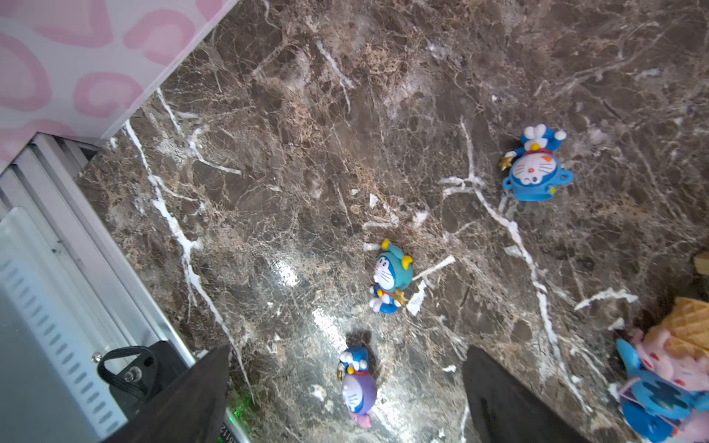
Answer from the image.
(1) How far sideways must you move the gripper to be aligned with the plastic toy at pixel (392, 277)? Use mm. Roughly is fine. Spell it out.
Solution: Right thirty-three millimetres
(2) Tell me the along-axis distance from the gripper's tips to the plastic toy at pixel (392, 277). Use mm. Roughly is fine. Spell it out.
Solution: Seventy-eight millimetres
